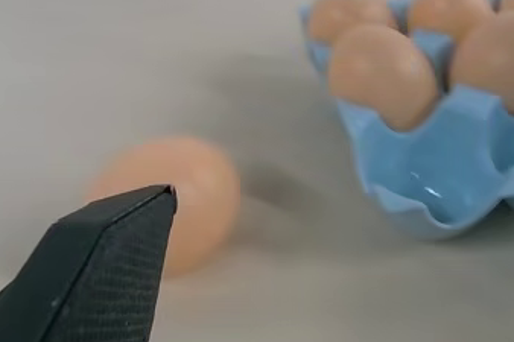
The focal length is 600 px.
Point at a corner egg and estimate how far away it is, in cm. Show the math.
Pixel: (379, 70)
Edges: (333, 46), (435, 102)
Apparent size = √((435 − 333)² + (102 − 46)²) = 116 px
Real size ≈ 4.3 cm
Distance from the camera = focal length × real size / apparent size = 600 × 4.3 / 116 = 22.2 cm
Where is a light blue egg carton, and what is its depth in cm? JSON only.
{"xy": [437, 177], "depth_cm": 21.0}
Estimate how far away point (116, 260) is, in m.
0.076
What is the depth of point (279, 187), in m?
0.225
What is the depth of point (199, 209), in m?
0.164
